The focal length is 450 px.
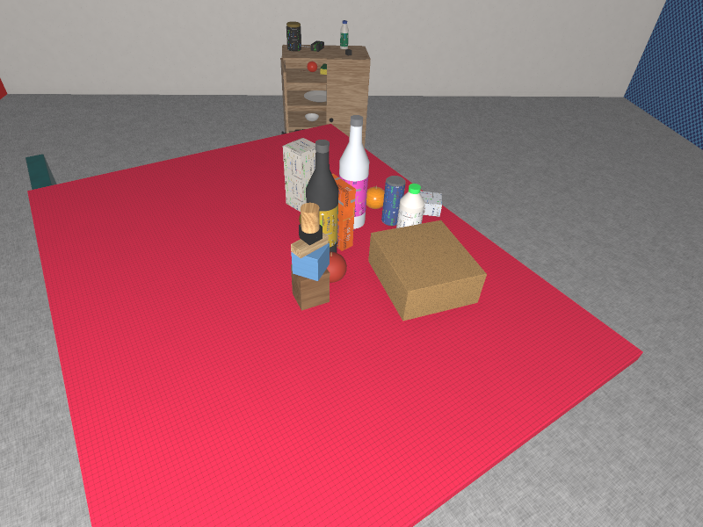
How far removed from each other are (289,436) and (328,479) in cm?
10.0

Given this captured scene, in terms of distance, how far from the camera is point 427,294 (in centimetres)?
95.1

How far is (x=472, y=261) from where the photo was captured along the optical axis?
1.006m

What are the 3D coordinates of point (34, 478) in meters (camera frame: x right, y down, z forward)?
(-1.037, 0.703, 1.463)

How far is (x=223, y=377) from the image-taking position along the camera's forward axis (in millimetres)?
854

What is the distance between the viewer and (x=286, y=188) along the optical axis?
127.2 cm

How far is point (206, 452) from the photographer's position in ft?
2.436

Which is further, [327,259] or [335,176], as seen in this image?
[335,176]

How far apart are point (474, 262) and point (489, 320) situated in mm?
133

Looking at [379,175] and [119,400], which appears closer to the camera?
[119,400]

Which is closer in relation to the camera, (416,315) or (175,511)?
(175,511)

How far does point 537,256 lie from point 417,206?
61.99 inches

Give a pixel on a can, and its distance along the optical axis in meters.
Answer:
[392,199], 1.190 meters

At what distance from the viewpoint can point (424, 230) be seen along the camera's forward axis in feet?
3.565

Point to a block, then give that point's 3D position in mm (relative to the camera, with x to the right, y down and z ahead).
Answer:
(312, 263), at (-80, 1, 911)

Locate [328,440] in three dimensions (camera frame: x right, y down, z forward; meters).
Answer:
(-0.040, 0.304, 0.768)

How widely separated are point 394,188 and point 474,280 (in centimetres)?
33.9

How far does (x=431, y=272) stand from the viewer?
38.21 inches

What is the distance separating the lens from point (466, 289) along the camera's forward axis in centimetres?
98.6

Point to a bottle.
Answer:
(324, 193)
